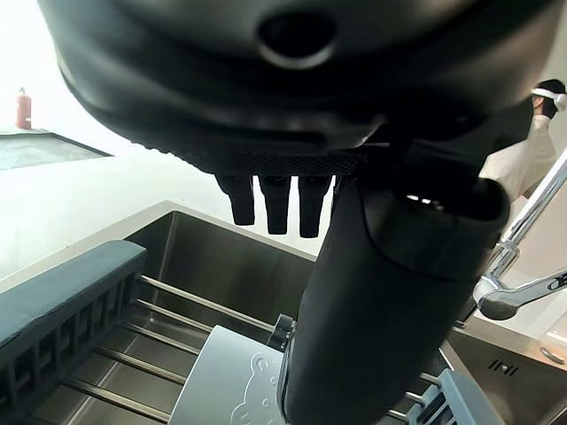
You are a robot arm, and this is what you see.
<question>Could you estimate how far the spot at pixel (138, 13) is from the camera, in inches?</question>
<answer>Somewhere near 1.6in.</answer>
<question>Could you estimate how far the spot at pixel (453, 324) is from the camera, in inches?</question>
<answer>Somewhere near 2.7in.</answer>
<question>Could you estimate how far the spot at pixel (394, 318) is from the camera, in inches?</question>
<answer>Somewhere near 2.6in.</answer>
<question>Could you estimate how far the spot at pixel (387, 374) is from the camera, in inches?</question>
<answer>Somewhere near 3.0in.</answer>
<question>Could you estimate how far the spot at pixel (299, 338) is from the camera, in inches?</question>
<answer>Somewhere near 3.6in.</answer>
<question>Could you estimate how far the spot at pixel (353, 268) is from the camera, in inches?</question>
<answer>Somewhere near 2.6in.</answer>
